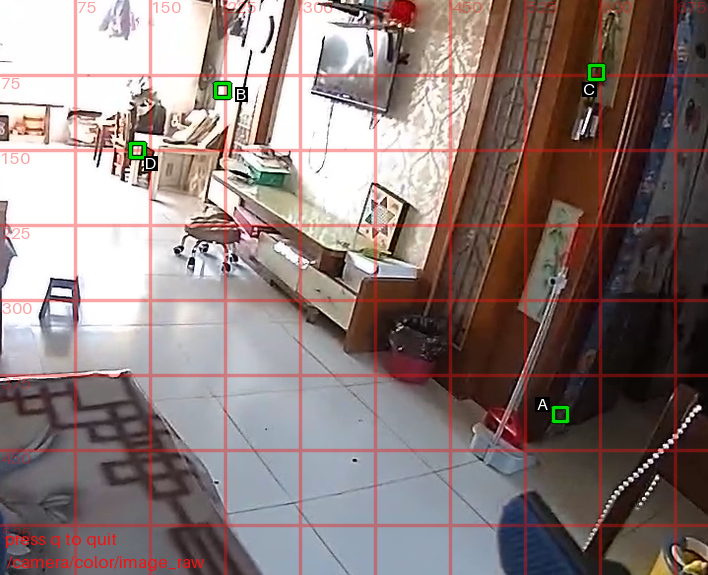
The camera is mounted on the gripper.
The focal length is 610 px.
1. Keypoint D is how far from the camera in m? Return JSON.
{"answer_m": 4.7}
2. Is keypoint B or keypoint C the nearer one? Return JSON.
{"answer": "keypoint C"}
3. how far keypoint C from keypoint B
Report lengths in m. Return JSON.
{"answer_m": 3.3}
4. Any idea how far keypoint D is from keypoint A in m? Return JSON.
{"answer_m": 3.8}
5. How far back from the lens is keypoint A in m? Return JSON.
{"answer_m": 2.5}
